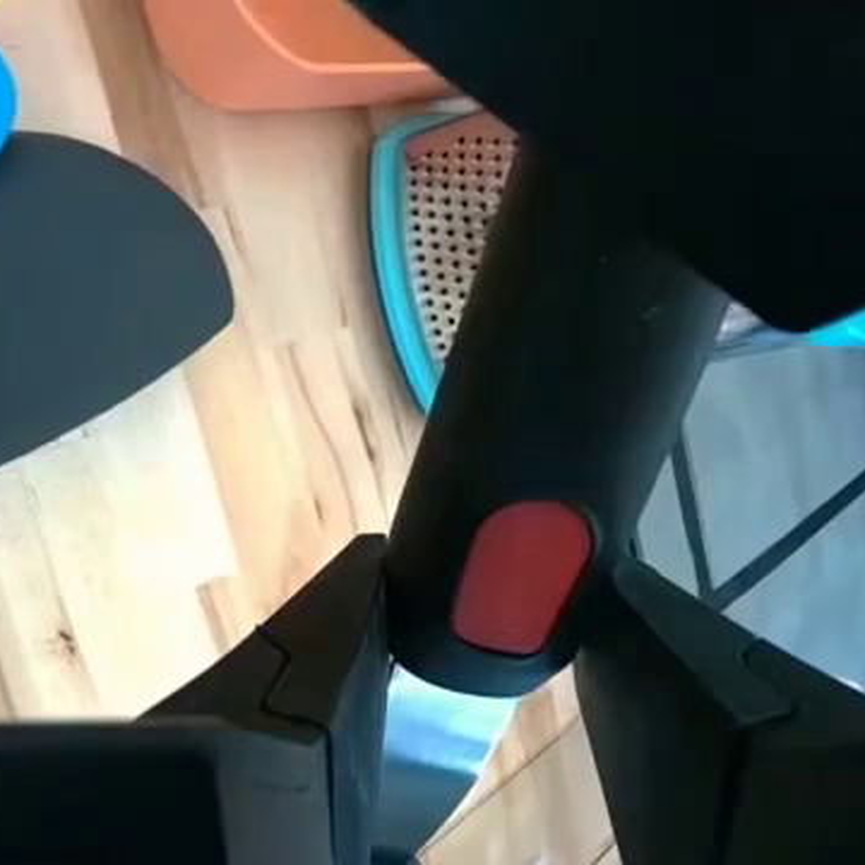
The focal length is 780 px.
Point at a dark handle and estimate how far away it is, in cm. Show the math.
Location: (585, 339)
Endpoints: (435, 397), (658, 473)
Apparent span = √((658 - 435)² + (473 - 397)²) = 236 px
Physical span ≈ 2.5 cm
Distance from the camera = focal length × physical span / apparent span = 780 × 2.5 / 236 = 8.3 cm
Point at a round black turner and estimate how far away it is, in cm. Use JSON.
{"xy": [8, 299], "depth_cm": 25.4}
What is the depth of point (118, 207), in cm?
28.0
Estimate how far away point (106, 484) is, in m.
0.297
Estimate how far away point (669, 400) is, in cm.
8.0
